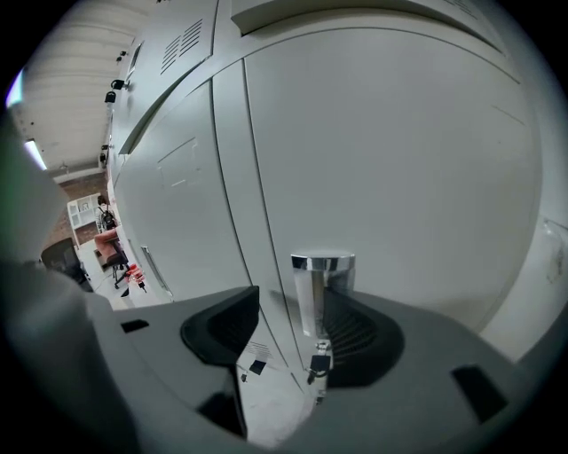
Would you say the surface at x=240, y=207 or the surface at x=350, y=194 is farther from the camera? The surface at x=240, y=207
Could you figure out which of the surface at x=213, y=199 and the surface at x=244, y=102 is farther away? The surface at x=213, y=199
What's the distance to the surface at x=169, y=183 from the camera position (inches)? 4.4 inches
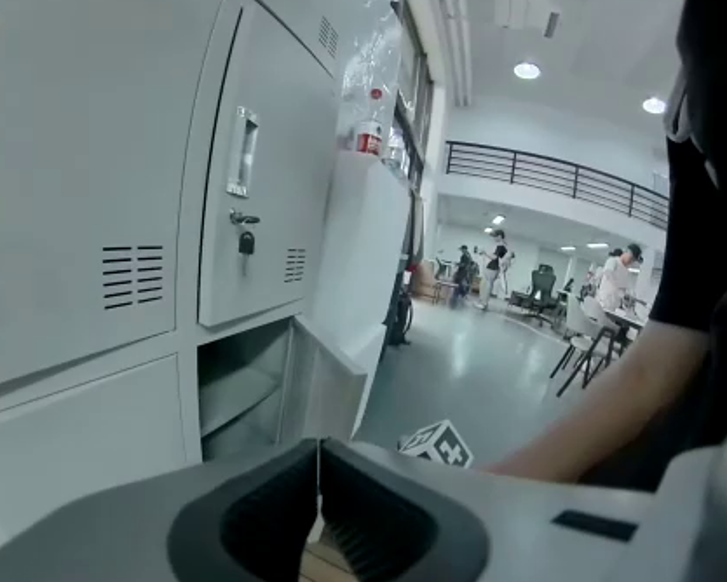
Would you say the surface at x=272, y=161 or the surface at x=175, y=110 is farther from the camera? The surface at x=272, y=161
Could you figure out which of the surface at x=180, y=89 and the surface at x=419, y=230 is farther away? The surface at x=419, y=230
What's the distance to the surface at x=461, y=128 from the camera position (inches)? 196.1 inches
